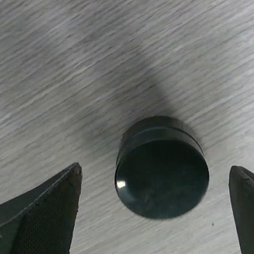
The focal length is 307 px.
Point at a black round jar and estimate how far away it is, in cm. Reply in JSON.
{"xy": [163, 181], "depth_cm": 14.3}
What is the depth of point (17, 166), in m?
0.171
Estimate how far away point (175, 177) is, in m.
0.143
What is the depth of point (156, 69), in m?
0.156
